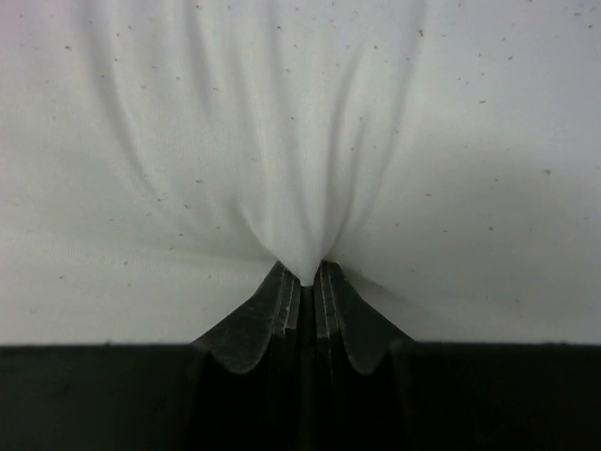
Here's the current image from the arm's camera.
farther of point 211,56 and point 280,312: Point 211,56
point 262,310 compared to point 373,99, nearer: Point 262,310
point 255,308 depth (from camera): 10cm
point 449,360 z distance from camera: 3cm
